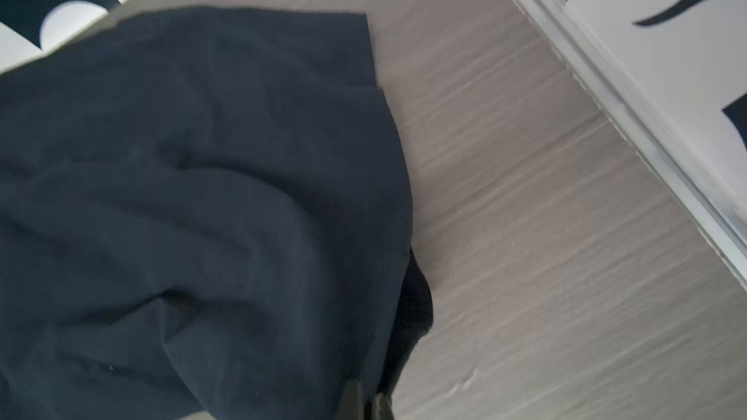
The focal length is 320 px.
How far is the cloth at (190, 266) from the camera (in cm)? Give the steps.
Actual span ≈ 37.3 cm
Edge pixels: (190, 8), (190, 413)
Span in the image = 413 - 8 = 405 px
Depth = focal length · actual span / span in the image = 320 · 37.3 / 405 = 29.5 cm
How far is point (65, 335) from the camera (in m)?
0.280
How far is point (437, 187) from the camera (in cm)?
26.4
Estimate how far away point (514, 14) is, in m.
0.284
